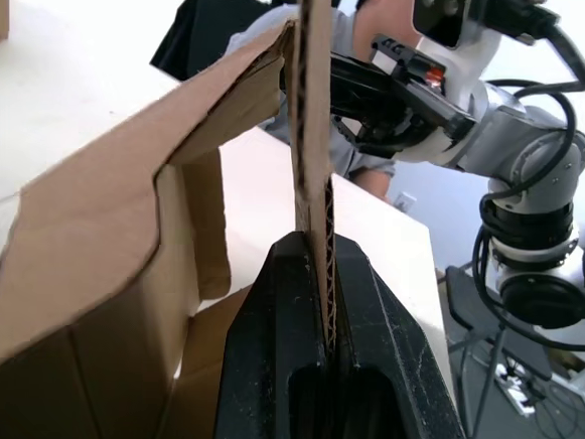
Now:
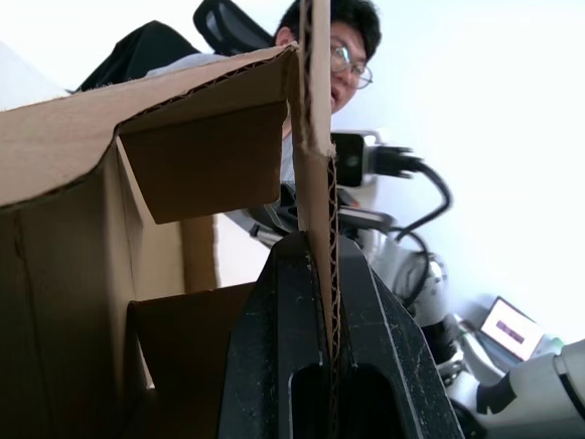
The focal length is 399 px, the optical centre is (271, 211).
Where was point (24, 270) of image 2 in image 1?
on the gripper
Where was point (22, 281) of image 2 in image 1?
on the gripper
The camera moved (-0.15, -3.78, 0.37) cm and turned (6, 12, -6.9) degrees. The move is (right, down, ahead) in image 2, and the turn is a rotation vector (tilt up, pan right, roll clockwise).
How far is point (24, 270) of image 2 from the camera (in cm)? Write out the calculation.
Same point in image 1: it moves with the camera, so can't triangulate
Depth by eye ≈ 7.4 cm
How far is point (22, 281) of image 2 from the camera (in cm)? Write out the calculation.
Same point in image 1: it moves with the camera, so can't triangulate
Depth by eye ≈ 7.3 cm
